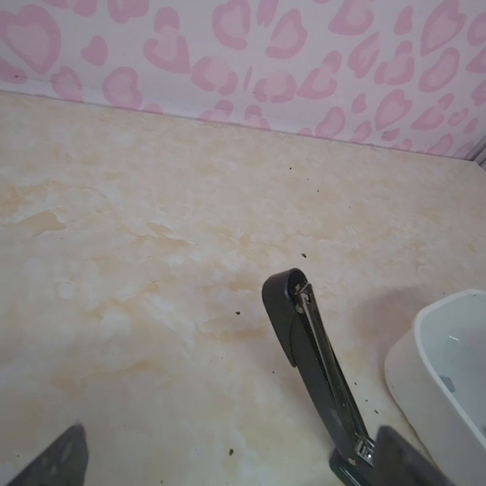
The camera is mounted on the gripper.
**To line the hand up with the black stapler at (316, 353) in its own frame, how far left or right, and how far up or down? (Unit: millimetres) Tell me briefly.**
Go 62 mm to the right and 60 mm down.

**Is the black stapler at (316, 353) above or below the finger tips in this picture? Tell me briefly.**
In the picture, the black stapler at (316, 353) is above the finger tips.

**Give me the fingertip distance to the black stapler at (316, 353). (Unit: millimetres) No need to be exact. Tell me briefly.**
135 mm away.

